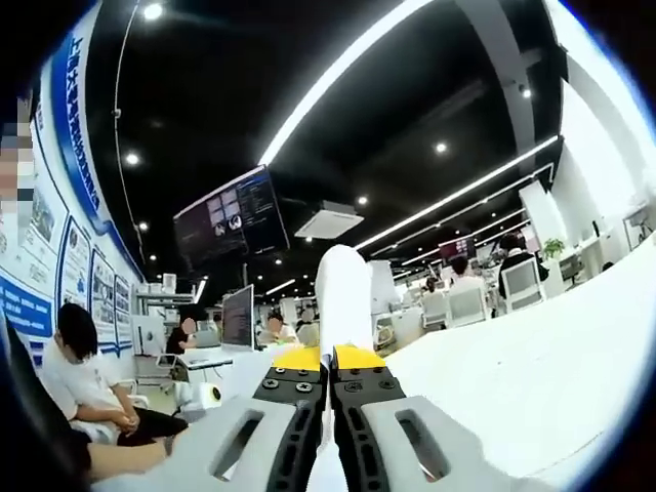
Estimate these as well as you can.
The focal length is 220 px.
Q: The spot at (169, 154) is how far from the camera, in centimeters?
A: 195.2 cm.
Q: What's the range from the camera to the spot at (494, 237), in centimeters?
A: 492.2 cm.
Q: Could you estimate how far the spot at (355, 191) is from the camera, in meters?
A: 3.578 m.
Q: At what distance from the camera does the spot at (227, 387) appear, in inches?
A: 11.2 in.
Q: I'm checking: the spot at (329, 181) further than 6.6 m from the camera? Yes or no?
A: No.
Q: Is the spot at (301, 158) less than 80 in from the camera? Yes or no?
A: No.
